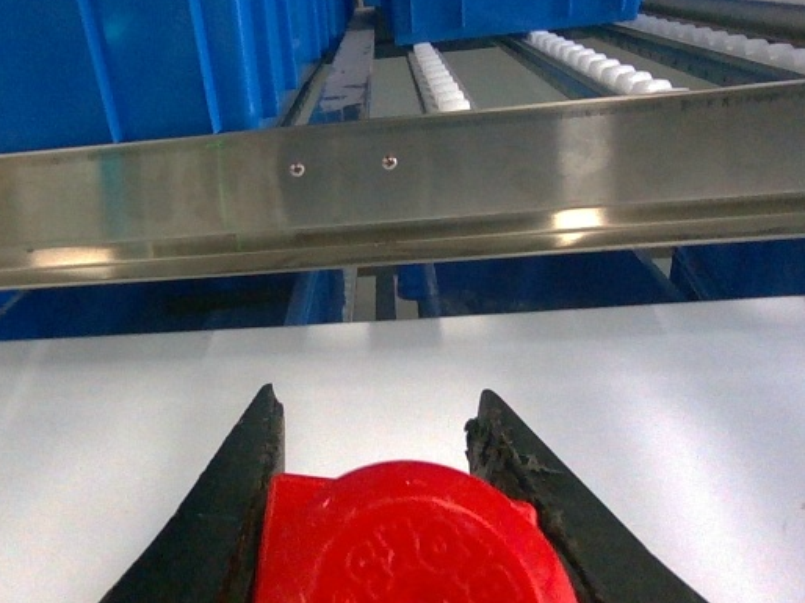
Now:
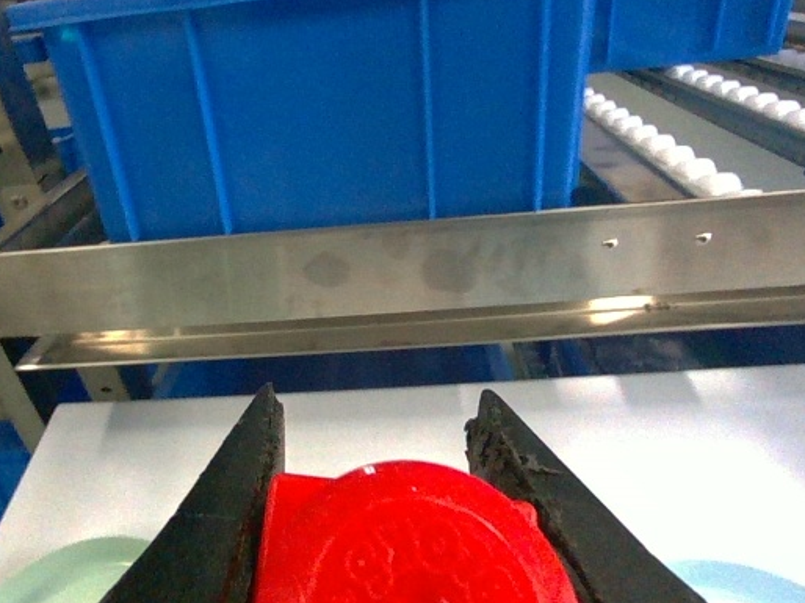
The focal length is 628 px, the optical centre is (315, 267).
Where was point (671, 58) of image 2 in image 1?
[530, 24]
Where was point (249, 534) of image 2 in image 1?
on the gripper
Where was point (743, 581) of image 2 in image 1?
hidden
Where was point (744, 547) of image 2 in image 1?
hidden
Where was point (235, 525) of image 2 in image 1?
on the gripper
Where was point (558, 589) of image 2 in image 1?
on the gripper
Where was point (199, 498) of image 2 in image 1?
on the gripper
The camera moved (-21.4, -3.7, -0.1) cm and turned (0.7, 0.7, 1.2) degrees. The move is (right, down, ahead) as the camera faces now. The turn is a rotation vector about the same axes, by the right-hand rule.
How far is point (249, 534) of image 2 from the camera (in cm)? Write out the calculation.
In image 1: it moves with the camera, so can't triangulate
Estimated depth: about 6.8 cm
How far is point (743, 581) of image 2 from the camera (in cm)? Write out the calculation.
In image 1: hidden, so can't triangulate
Estimated depth: about 35.5 cm
